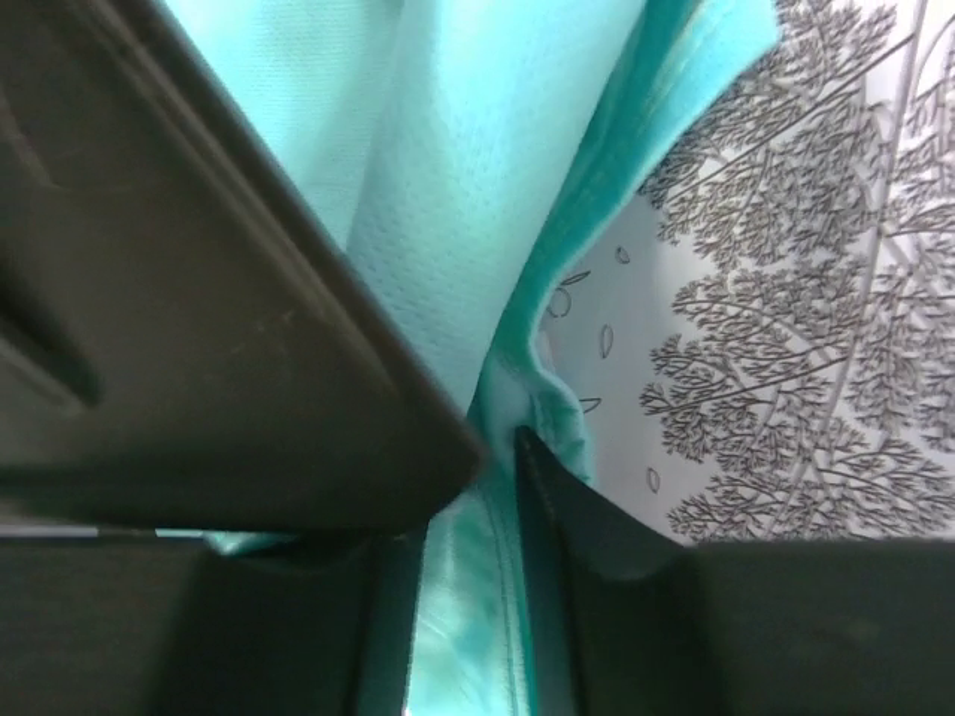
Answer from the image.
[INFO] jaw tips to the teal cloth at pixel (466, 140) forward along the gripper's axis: 0.4 inches
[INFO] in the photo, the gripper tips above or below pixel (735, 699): above
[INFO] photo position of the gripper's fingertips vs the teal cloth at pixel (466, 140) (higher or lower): lower
